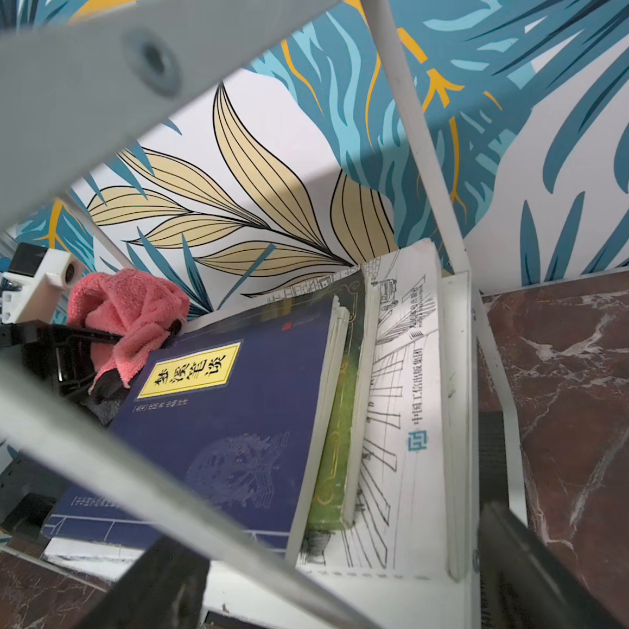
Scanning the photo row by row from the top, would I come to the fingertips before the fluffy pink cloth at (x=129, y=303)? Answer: No
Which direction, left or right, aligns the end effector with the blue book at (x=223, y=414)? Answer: Left
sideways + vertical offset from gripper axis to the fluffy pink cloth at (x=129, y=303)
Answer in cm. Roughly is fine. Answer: Left: 20 cm, down: 5 cm
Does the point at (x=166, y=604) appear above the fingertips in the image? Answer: No
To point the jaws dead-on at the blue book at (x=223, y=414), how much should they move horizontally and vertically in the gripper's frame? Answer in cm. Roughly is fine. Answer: Left: 7 cm, down: 6 cm
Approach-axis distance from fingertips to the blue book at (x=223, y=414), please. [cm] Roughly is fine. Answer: Approx. 10 cm
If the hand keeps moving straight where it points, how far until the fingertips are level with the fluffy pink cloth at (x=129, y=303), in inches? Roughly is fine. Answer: Approx. 9 in
